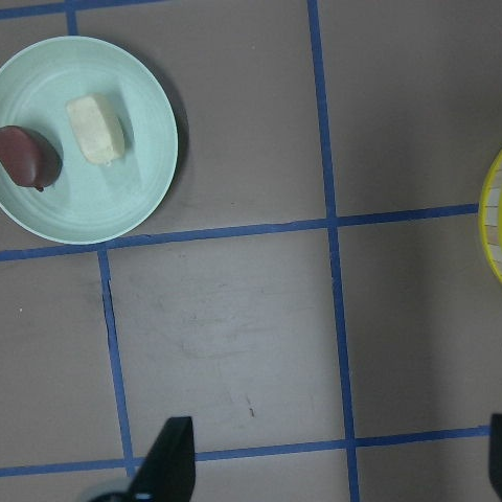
<question>Gripper shoves the cream-white bun at (x=97, y=128) sideways, camera view: which way does it go, right or left?</question>
<answer>left</answer>
<question>From the camera's view, which side of the gripper, left or right, is the same side the cream-white bun at (x=97, y=128) is on?</question>
<answer>left</answer>
<question>Which half of a mirrored copy of this photo contains the reddish-brown bun at (x=23, y=157), right or left?</question>
<answer>right</answer>
<question>Which way, right or left, should a helper shove the reddish-brown bun at (x=23, y=157), as seen by the camera, so the gap between it and the gripper grows?</question>
<answer>left</answer>
